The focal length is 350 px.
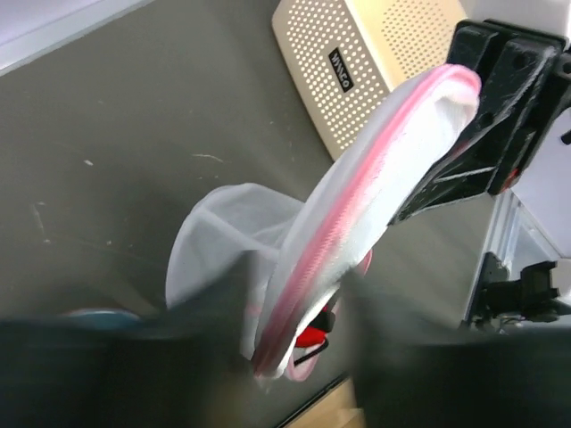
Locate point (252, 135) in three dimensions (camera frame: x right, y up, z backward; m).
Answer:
(-0.053, 0.111, -0.494)

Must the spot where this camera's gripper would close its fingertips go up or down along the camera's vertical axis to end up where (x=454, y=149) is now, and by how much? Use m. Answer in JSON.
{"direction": "up", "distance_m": 0.059}

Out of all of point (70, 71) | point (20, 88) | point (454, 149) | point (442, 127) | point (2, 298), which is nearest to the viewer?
point (442, 127)

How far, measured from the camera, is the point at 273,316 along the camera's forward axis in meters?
0.107

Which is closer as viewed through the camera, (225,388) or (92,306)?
(225,388)

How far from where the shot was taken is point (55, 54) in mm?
385

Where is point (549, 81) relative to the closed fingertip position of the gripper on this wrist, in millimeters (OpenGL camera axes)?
(147, 95, -48)

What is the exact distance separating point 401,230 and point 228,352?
55.2 centimetres

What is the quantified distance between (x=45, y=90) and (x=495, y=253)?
0.815m

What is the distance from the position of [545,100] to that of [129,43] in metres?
0.448

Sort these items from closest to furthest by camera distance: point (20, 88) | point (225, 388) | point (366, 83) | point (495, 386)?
point (495, 386) → point (225, 388) → point (20, 88) → point (366, 83)

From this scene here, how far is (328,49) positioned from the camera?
0.476 m

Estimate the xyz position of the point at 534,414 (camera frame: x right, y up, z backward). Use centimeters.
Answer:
(2.0, -1.6, -2.8)

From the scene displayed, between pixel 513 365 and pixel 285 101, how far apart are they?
1.796 feet

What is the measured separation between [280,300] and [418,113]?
0.073m

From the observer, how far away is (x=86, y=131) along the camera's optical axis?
380 mm

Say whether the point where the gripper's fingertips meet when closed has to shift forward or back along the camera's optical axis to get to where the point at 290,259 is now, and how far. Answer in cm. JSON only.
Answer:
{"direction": "back", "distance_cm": 4.2}

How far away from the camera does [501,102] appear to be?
198mm

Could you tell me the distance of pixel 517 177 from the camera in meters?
0.236

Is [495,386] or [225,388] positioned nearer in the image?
[495,386]

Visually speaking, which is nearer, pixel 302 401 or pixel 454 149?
pixel 454 149

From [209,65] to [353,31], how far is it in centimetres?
20.2

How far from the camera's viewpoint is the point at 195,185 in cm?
42.9

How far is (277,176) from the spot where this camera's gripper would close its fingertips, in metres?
0.355

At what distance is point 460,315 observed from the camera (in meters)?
0.622

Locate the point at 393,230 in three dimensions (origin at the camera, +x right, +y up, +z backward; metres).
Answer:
(0.176, -0.027, -0.591)

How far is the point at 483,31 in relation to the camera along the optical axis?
0.660ft
